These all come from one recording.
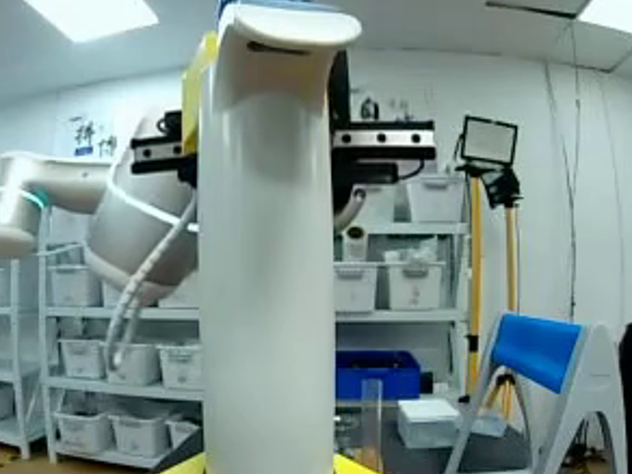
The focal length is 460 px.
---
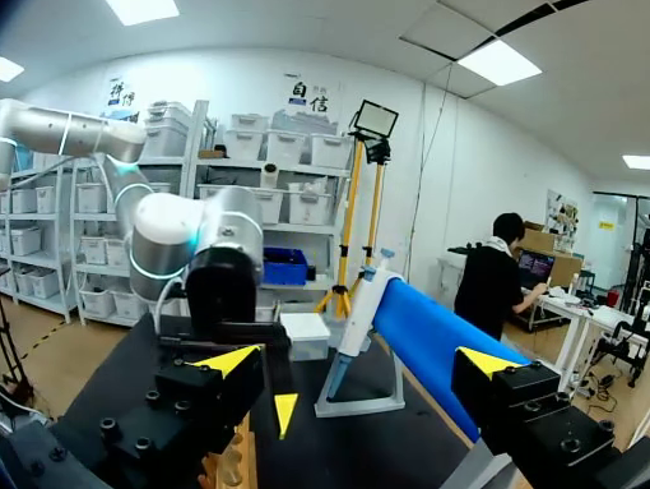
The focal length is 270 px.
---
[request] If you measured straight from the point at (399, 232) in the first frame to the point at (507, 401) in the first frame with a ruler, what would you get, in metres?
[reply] 1.1 metres
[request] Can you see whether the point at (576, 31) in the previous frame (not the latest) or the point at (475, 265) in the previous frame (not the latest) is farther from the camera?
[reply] The point at (576, 31) in the previous frame (not the latest)
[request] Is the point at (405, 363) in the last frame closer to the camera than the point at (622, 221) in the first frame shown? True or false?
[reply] True
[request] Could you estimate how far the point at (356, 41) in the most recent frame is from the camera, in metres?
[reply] 1.9 metres
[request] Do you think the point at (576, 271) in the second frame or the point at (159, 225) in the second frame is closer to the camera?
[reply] The point at (159, 225) in the second frame
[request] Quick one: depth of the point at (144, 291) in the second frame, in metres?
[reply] 0.4 metres
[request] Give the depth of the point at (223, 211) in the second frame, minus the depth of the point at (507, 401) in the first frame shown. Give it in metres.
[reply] -1.8 metres
